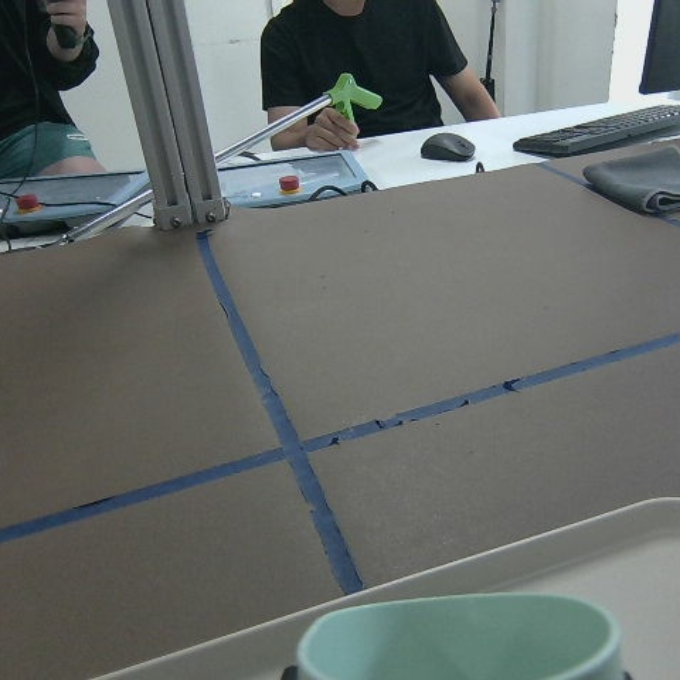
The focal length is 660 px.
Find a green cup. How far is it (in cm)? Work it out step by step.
Pixel: (509, 636)
Edges: (303, 636), (619, 636)
Apparent span = 619 − 303 = 316 px
Real span ≈ 7.9 cm
Distance = focal length × real span / apparent span = 660 × 7.9 / 316 = 16.5 cm
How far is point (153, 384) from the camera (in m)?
0.402
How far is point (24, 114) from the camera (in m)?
1.397
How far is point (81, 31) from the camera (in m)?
1.310
